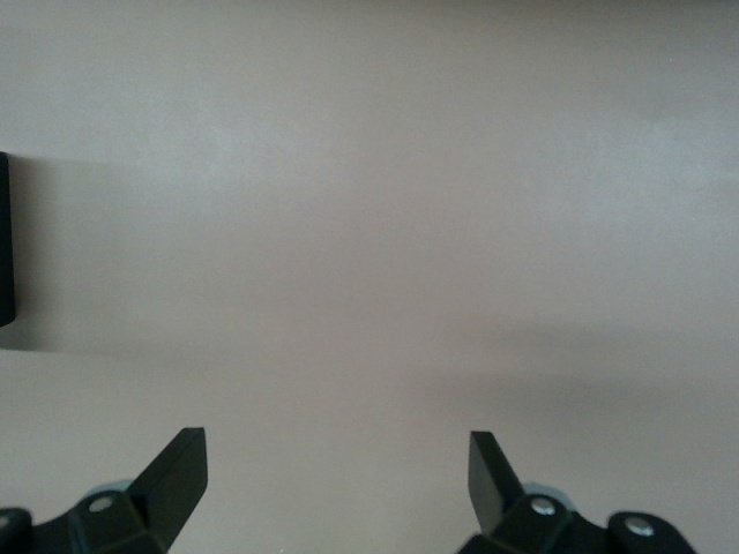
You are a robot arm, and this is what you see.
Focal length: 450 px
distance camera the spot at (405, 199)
The estimated depth of the spot at (405, 199) from the camera is 55.7 cm.
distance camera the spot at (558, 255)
The estimated depth of the spot at (558, 255) from the camera is 56.2 cm.
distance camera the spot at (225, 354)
The estimated depth of the spot at (225, 354) from the camera is 59.1 cm.
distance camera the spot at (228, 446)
The estimated depth of the spot at (228, 446) from the camera is 61.0 cm.
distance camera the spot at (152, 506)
The estimated depth of the spot at (152, 506) from the camera is 11.9 cm.
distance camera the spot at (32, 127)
The estimated depth of the spot at (32, 127) from the camera is 55.4 cm.
